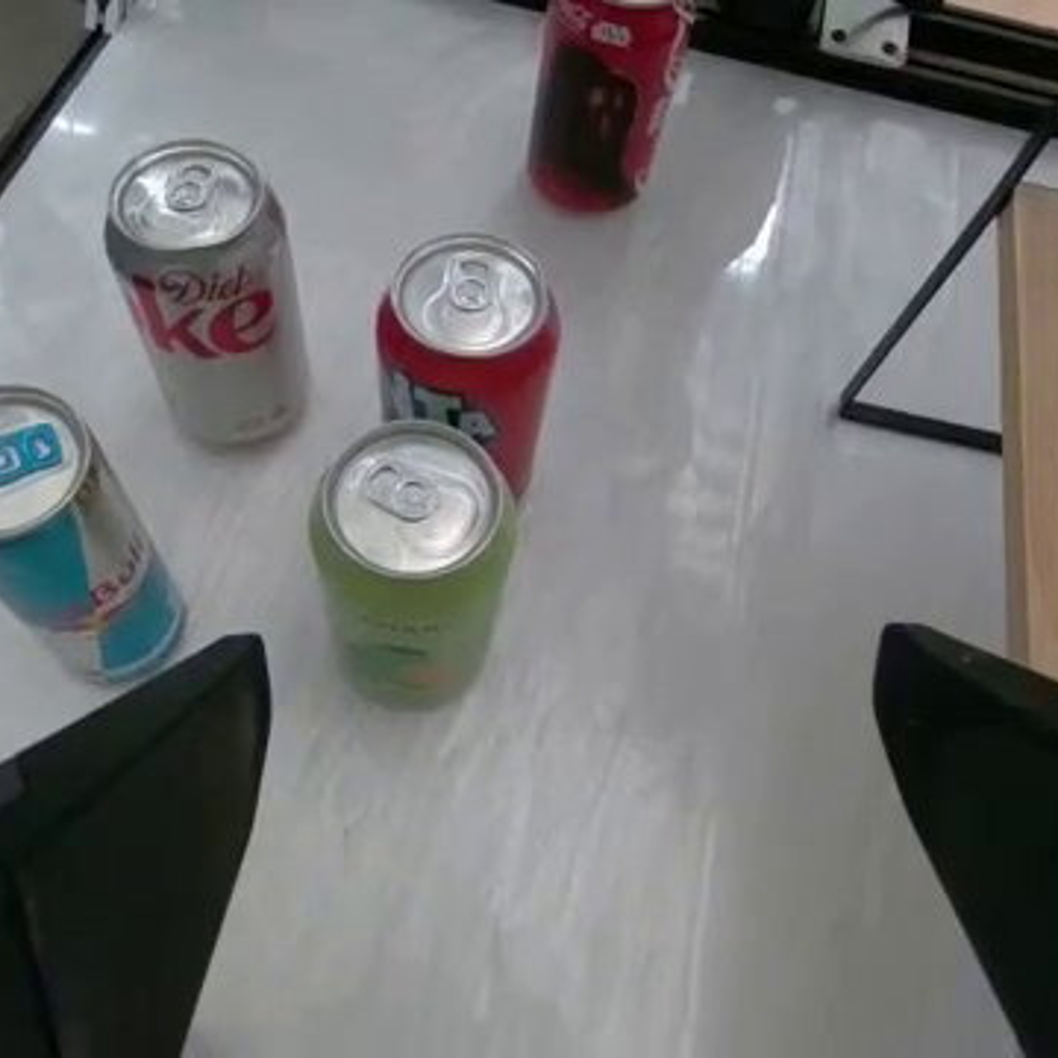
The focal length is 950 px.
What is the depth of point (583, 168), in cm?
48.3
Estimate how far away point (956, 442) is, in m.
0.47
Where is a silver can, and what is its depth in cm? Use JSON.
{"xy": [207, 280], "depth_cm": 33.6}
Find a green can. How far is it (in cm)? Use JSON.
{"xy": [412, 559], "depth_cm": 28.3}
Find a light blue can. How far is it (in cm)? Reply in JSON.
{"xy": [48, 530], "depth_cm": 27.1}
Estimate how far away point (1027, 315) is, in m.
0.31
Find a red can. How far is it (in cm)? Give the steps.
Pixel: (471, 351)
Edges: (377, 340), (550, 377)
Apparent size = √((550 − 377)² + (377 − 340)²) = 177 px
Physical size ≈ 6.1 cm
Distance = focal length × physical size / apparent size = 950 × 6.1 / 177 = 32.7 cm
